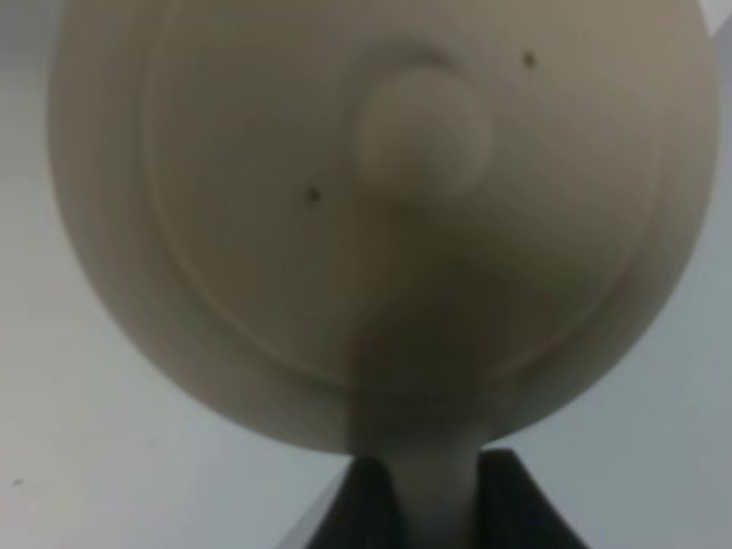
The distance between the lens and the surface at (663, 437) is 50.6 cm.
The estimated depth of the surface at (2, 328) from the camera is 26.7 cm.
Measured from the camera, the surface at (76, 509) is 39.1 cm away.
